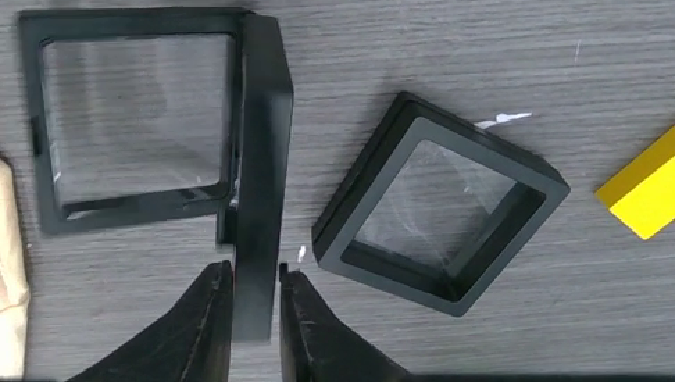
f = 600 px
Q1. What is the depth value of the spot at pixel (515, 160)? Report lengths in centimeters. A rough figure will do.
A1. 22 centimeters.

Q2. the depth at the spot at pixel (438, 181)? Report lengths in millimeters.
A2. 239 millimeters.

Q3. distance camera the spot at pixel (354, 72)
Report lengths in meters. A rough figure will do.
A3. 0.21 meters.

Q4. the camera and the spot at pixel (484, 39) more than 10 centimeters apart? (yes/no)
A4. Yes.

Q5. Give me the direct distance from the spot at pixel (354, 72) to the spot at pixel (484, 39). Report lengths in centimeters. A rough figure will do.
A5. 4 centimeters.

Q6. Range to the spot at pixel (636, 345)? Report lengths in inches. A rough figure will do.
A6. 12 inches.

